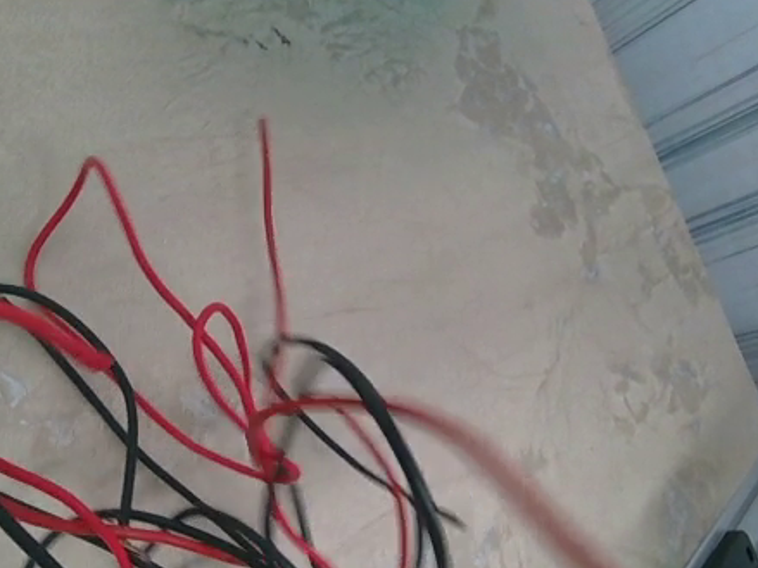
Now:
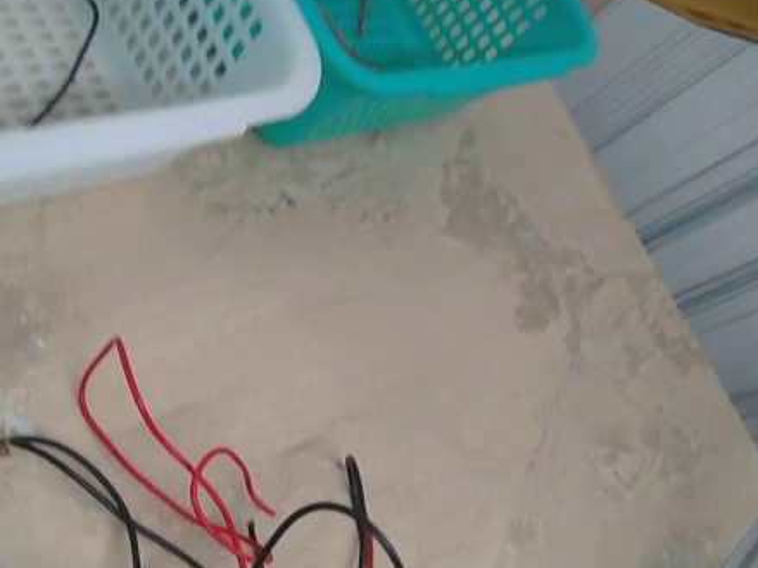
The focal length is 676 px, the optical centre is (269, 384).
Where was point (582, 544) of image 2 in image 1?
[592, 479]
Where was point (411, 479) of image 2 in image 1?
[416, 390]
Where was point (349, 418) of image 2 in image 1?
[347, 311]
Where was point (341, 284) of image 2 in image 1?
[341, 149]
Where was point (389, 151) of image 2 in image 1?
[400, 3]
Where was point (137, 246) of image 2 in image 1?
[87, 59]
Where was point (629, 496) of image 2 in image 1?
[639, 429]
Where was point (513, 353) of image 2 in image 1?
[528, 257]
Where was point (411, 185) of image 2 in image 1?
[424, 48]
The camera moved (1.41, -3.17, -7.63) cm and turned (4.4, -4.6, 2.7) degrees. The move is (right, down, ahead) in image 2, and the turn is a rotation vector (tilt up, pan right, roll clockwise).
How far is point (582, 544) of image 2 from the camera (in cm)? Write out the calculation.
Same point in image 1: (592, 479)
Lens distortion: small
Corrected for the turn = (592, 479) rotated by (-4.4, 4.6, -2.7) degrees = (672, 520)
Disparity in x = 672 - 582 = 90 px
Pixels from centre = 672 - 269 = 403 px
Depth = (focal length · move right - pixels from centre · move ahead) / disparity = (676 · 1.41 - 403 · (-7.63)) / 90 = (953.16 - (-3074.89)) / 90 = 4028.05 / 90 = 44.8 cm
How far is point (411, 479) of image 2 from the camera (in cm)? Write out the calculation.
Same point in image 1: (416, 390)
Lens distortion: small
Corrected for the turn = (416, 390) rotated by (-4.4, 4.6, -2.7) degrees = (476, 434)
Disparity in x = 476 - 411 = 65 px
Pixels from centre = 476 - 269 = 207 px
Depth = (focal length · move right - pixels from centre · move ahead) / disparity = (676 · 1.41 - 207 · (-7.63)) / 65 = (953.16 - (-1579.41)) / 65 = 2532.57 / 65 = 39.0 cm
